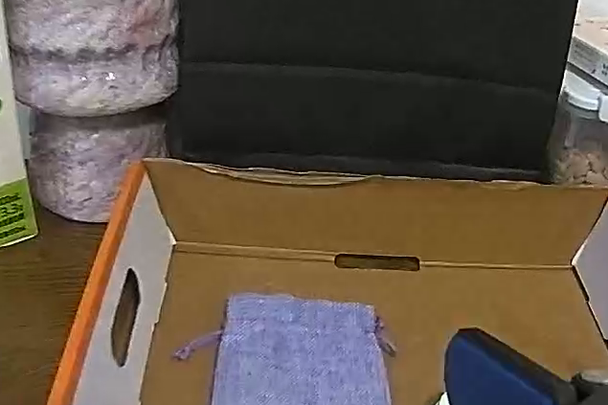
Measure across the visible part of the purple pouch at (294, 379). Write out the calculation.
Physical size ≈ 9.6 cm
Endpoints: (214, 374), (388, 387)
Size in the image = √((388 − 214)² + (387 − 374)²) = 174 px
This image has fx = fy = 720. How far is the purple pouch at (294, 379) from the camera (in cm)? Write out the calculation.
Distance from the camera = focal length × physical size / size in the image = 720 × 9.6 / 174 = 39.7 cm
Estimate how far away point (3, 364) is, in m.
0.389
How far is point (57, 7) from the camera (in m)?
0.422
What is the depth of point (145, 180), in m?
0.449
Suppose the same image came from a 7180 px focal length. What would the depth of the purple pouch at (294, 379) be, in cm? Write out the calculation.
Distance from the camera = focal length × physical size / size in the image = 7180 × 9.6 / 174 = 396.1 cm
